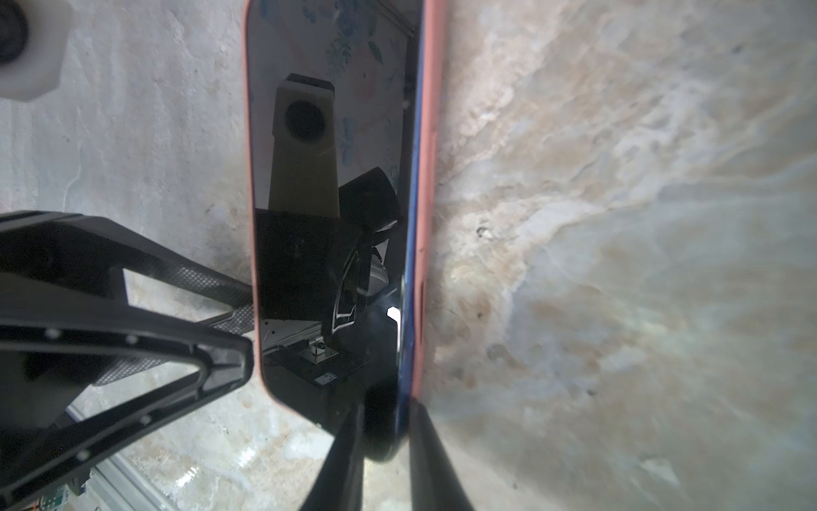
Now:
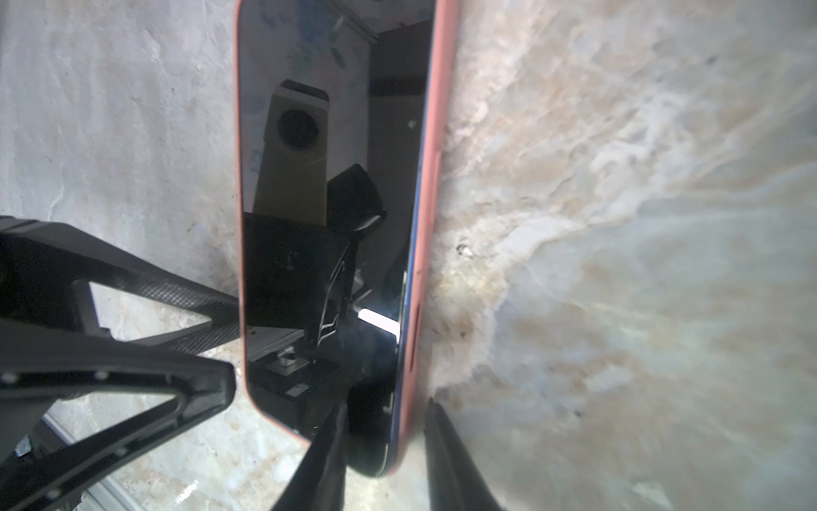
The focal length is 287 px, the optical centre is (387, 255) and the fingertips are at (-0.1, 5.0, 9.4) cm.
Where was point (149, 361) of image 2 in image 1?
[174, 330]
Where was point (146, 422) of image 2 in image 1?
[167, 393]
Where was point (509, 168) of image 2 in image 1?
[532, 152]
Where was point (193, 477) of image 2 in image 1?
[203, 454]
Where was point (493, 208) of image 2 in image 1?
[515, 192]
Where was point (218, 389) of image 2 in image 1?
[237, 364]
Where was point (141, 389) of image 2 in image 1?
[166, 357]
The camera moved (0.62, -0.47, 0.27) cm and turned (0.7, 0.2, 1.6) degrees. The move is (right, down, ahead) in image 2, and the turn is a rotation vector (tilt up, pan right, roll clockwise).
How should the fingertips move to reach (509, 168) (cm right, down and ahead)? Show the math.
Match in image 1: (532, 152)
Lens distortion: small
Corrected for the turn = (532, 152) rotated by (-0.7, -0.2, -1.6) degrees = (527, 152)
Disparity in x = 527 - 509 = 18 px
Pixels from centre = 527 - 387 = 140 px
Depth = (focal length * move right - pixels from centre * move ahead) / disparity = (287 * 0.62 - 140 * 0.27) / 18 = (177.94 - 37.8) / 18 = 140.14 / 18 = 7.8 cm
Right of the camera ~ 3.3 cm
Down from the camera ~ -2.2 cm
From the fingertips = (right, down, depth) - fingertips = (3.3, -2.2, 7.8) - (-0.1, 5.0, 9.4) = (3.4, -7.2, -1.6) cm
Would the fingertips close on that exact spot? no
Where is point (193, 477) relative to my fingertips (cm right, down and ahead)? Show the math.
Match in image 1: (203, 454)
Lens distortion: small
Corrected for the turn = (203, 454) rotated by (-0.7, -0.2, -1.6) degrees = (206, 465)
Disparity in x = 206 - 193 = 13 px
Pixels from centre = 206 - 387 = -181 px
Depth = (focal length * move right - pixels from centre * move ahead) / disparity = (287 * 0.62 - (-181) * 0.27) / 13 = (177.94 - (-48.87)) / 13 = 226.81 / 13 = 17.4 cm
Right of the camera ~ -11.8 cm
Down from the camera ~ 12.6 cm
From the fingertips = (right, down, depth) - fingertips = (-11.8, 12.6, 17.4) - (-0.1, 5.0, 9.4) = (-11.7, 7.6, 8.0) cm
Would the fingertips close on that exact spot? no
